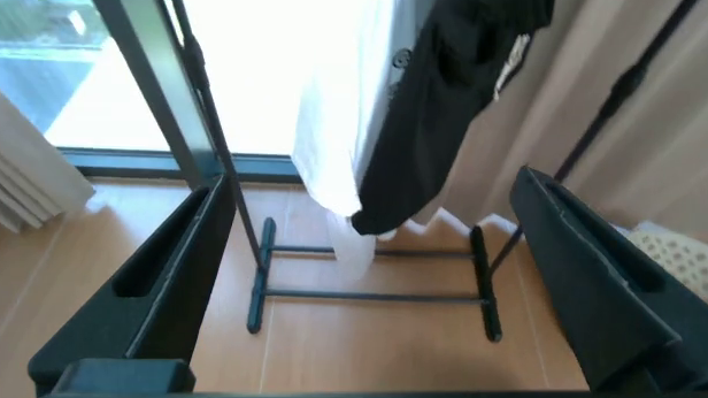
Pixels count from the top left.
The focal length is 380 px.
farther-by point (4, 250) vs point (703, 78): 46.8 cm.
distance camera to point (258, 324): 115.5 cm.
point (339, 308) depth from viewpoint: 122.0 cm.
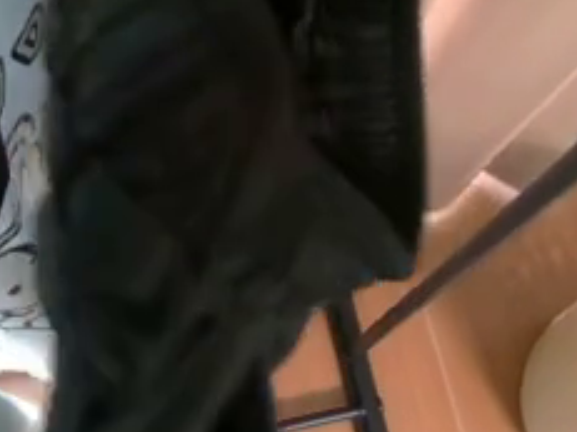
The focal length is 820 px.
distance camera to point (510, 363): 126.1 cm.
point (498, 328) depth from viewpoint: 128.2 cm.
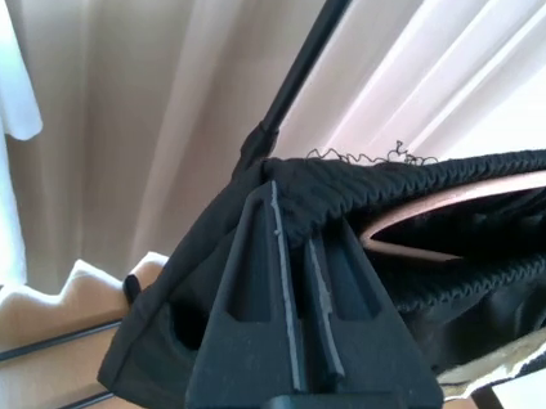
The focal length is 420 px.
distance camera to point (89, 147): 74.9 cm.
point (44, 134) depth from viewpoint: 57.9 cm.
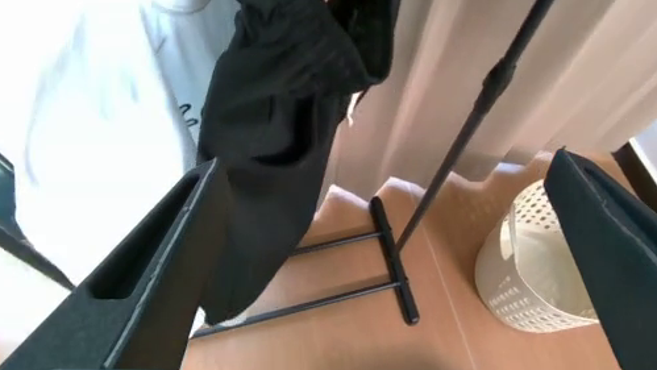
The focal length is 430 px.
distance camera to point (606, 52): 97.1 cm.
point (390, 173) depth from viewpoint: 129.0 cm.
